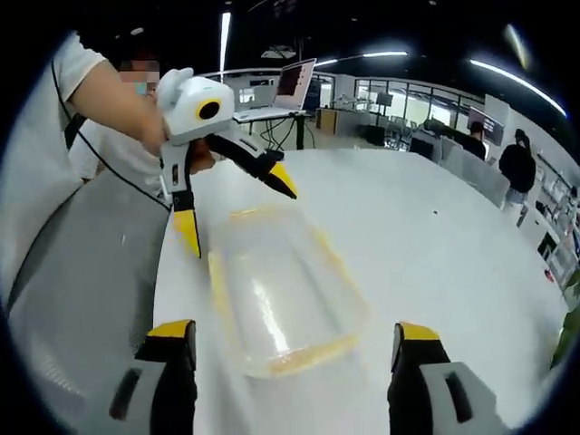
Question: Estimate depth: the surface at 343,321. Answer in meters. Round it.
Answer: around 0.19 meters

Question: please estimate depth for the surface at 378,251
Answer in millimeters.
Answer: around 280 millimeters

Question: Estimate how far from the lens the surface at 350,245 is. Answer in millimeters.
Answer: around 291 millimeters

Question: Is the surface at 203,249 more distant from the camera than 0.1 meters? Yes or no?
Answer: yes

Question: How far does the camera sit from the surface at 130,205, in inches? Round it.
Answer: around 10 inches

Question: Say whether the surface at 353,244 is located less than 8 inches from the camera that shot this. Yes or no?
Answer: no

